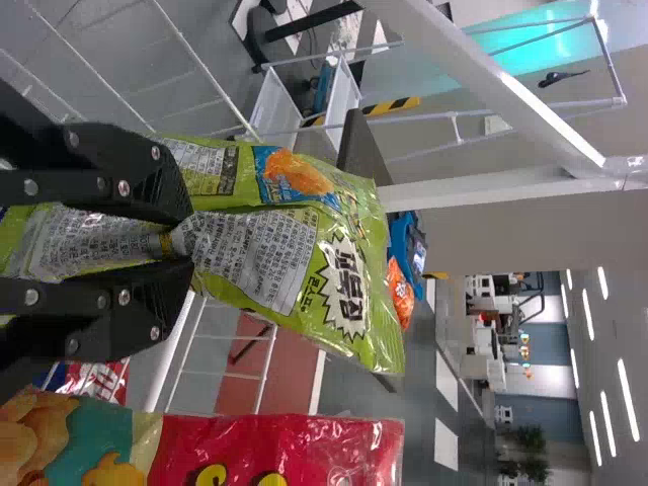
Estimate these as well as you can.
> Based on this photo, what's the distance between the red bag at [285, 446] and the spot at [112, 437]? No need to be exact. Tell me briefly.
Best guess: 8 centimeters.
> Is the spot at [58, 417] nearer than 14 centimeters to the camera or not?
nope
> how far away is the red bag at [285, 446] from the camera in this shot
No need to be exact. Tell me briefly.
19 centimeters or so.
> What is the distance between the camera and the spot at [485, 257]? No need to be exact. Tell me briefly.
213 centimeters, roughly.
